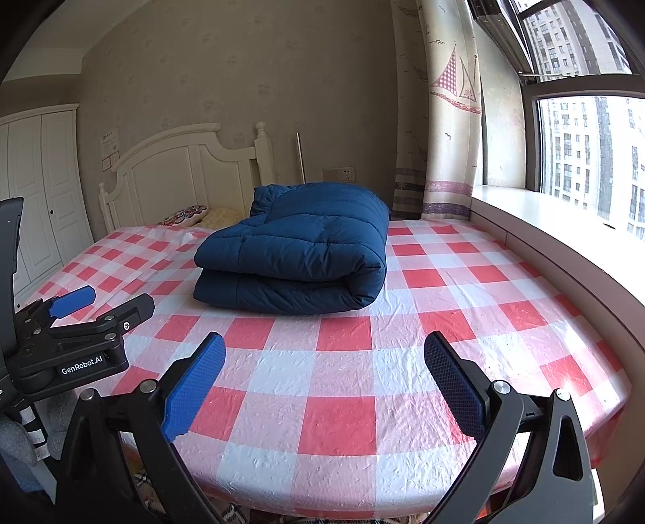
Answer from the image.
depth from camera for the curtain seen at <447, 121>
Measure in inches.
17.8 in
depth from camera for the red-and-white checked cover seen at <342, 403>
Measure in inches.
7.3 in
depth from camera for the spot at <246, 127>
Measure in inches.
44.9 in
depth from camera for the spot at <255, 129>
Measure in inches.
45.1 in
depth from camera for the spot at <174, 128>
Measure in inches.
43.6 in
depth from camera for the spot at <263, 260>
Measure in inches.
10.9 in
